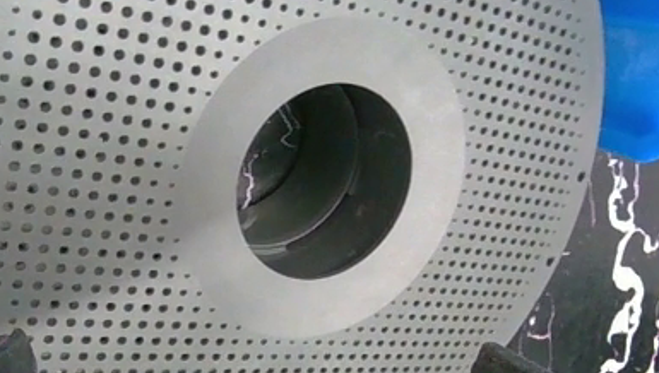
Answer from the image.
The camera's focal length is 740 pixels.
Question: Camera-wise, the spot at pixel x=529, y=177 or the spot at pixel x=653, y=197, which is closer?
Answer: the spot at pixel x=529, y=177

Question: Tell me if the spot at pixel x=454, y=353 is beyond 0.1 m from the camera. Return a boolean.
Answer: true

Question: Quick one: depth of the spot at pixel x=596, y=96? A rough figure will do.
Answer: 0.24 m

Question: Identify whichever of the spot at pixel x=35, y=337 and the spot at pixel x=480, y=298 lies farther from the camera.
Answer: the spot at pixel x=480, y=298

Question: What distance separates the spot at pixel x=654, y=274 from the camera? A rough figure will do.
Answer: 0.41 m

